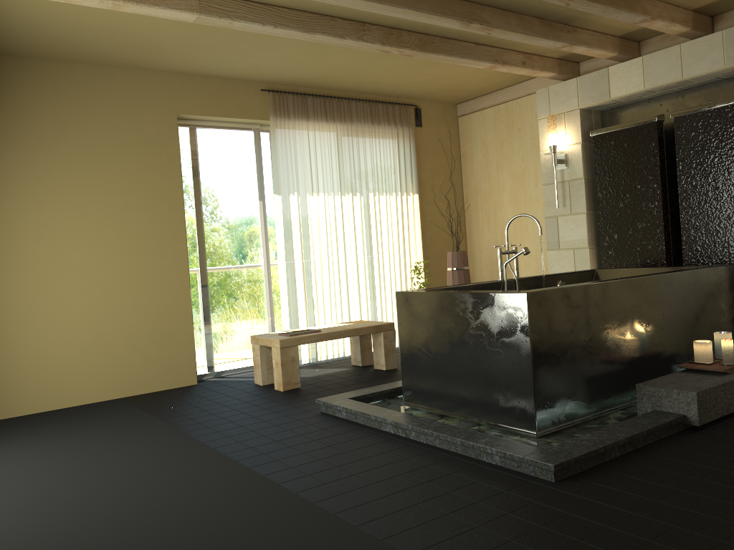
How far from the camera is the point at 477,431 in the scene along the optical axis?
338 centimetres

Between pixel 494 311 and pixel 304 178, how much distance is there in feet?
10.5

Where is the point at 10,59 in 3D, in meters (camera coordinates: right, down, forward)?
(-2.64, -1.53, 4.70)

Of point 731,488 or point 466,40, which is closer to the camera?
point 731,488

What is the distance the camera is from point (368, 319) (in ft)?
21.1

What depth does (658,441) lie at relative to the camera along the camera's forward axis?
304 cm

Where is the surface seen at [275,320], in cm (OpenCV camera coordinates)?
(-88, 53, 611)

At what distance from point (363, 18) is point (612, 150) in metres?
2.42

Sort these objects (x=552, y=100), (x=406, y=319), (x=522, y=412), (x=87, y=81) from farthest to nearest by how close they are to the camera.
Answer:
(x=552, y=100) > (x=87, y=81) > (x=406, y=319) > (x=522, y=412)

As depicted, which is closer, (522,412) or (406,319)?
(522,412)

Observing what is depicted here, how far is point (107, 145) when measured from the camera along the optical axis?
200 inches

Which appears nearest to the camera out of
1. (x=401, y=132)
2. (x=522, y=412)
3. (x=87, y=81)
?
(x=522, y=412)

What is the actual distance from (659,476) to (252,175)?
443 centimetres

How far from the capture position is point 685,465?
2.70 meters

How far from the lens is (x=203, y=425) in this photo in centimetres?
400

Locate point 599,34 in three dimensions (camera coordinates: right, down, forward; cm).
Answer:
(187, -187, 512)

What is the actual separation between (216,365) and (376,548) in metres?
3.84

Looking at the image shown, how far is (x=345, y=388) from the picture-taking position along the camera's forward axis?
481 centimetres

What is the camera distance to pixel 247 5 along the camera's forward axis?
13.2 feet

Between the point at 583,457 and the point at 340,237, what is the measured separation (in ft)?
12.9

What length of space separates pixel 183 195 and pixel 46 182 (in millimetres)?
1127

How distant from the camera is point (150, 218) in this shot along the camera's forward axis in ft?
17.2

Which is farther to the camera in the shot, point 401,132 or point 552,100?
point 401,132
